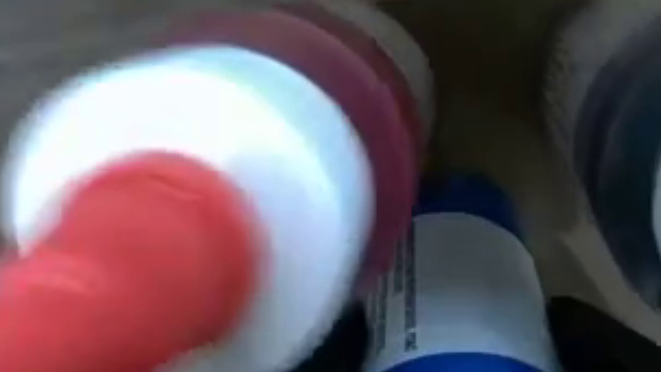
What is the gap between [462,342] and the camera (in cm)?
8.0

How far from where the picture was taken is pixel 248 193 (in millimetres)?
55

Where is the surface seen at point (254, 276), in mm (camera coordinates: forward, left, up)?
(55, 6, -7)

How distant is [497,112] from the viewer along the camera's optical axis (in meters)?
0.14

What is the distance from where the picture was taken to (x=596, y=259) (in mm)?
146

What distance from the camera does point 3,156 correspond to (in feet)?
0.54

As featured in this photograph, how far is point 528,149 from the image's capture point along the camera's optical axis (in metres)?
0.14

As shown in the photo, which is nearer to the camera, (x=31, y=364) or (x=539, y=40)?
(x=31, y=364)

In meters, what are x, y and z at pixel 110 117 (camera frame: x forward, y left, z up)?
(0.057, 0.017, 0.005)

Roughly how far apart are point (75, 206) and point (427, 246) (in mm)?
62

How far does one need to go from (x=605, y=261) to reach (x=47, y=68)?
4.97 inches

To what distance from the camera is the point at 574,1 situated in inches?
5.28

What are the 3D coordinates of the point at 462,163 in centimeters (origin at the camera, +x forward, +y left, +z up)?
(14.6, -2.8, 0.5)

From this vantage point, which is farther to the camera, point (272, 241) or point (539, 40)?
point (539, 40)

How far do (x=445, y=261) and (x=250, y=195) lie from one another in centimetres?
4.9

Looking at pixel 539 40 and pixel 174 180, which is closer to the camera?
pixel 174 180

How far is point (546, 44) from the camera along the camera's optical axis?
137mm

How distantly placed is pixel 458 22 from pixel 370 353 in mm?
78

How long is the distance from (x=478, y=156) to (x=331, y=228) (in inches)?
3.72

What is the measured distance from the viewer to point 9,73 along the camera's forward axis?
159mm

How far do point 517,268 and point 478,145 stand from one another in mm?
48
